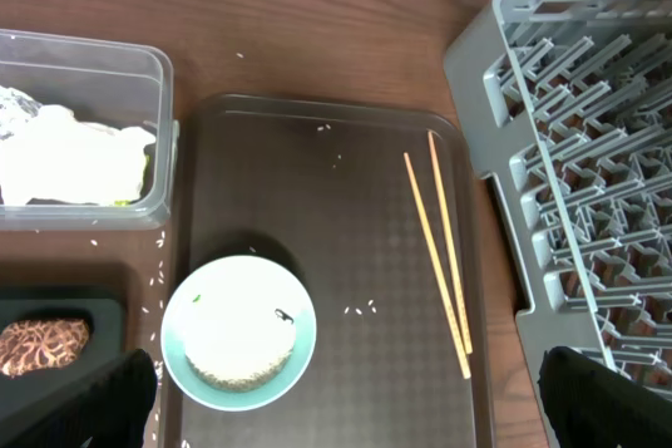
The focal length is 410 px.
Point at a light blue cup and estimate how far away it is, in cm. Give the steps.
Position in the image: (241, 279)
Endpoints: (161, 333), (316, 333)
Apparent size = 316 - 161 = 155 px
Actual size: about 12.2 cm
Distance from the camera = focal length * actual size / apparent size = 410 * 12.2 / 155 = 32.3 cm
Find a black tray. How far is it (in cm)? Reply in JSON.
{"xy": [297, 187], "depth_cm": 40.5}
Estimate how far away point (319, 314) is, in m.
0.382
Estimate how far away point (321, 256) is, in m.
0.395
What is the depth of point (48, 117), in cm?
32.2
